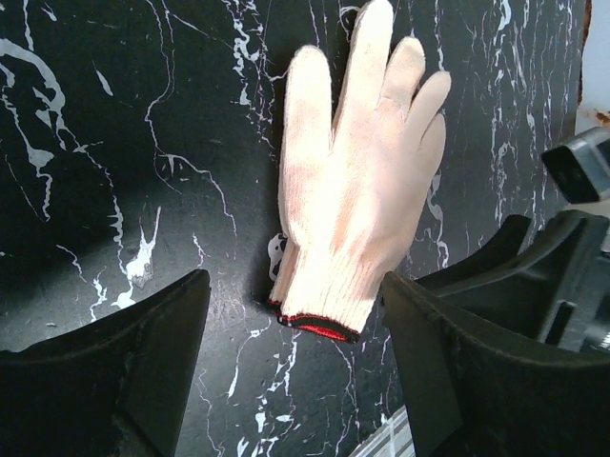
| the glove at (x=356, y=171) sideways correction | right: 3.7 centimetres |
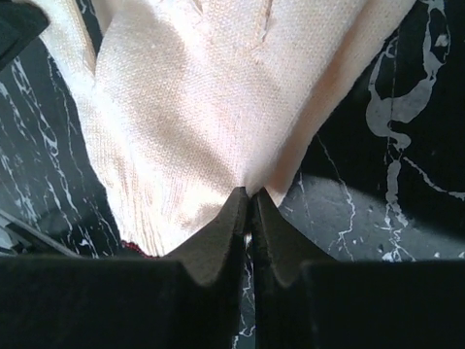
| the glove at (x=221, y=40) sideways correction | left: 1.0 centimetres |
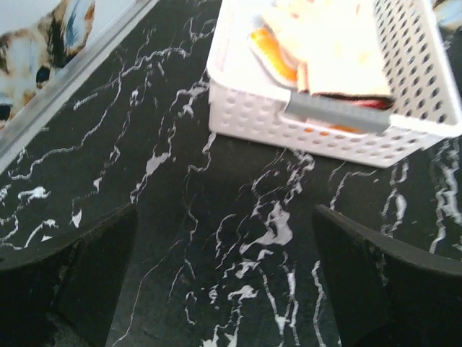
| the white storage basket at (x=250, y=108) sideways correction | right: 2.1 centimetres |
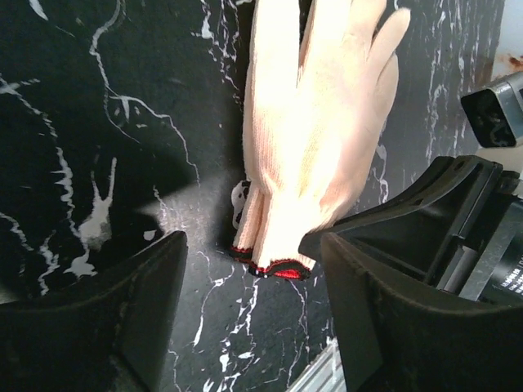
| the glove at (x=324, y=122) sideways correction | right: 4.2 centimetres |
